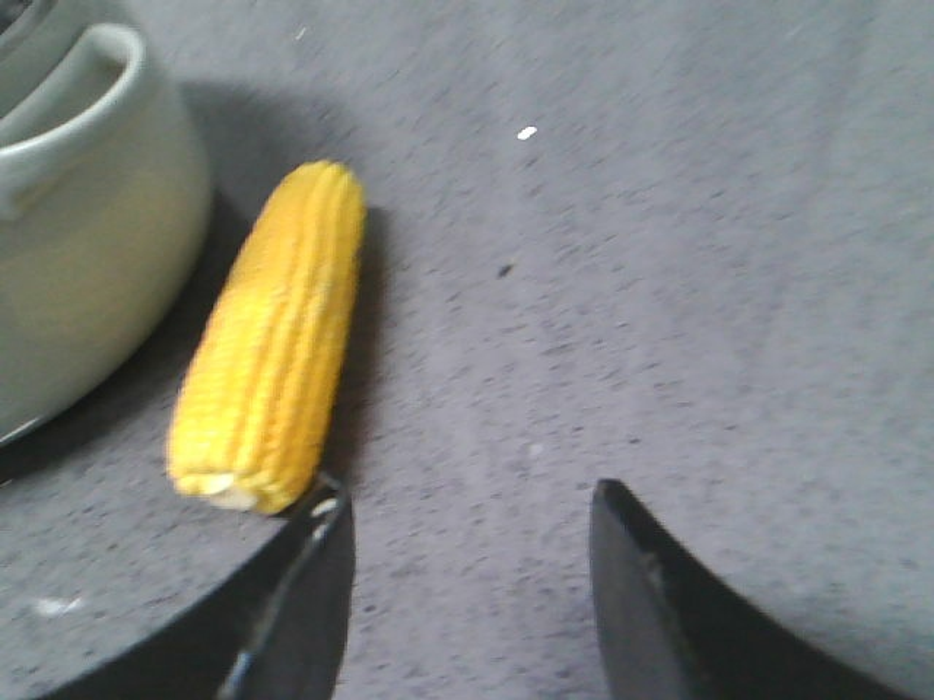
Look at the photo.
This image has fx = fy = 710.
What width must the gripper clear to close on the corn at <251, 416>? 0.048 m
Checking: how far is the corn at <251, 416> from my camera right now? 0.229 m
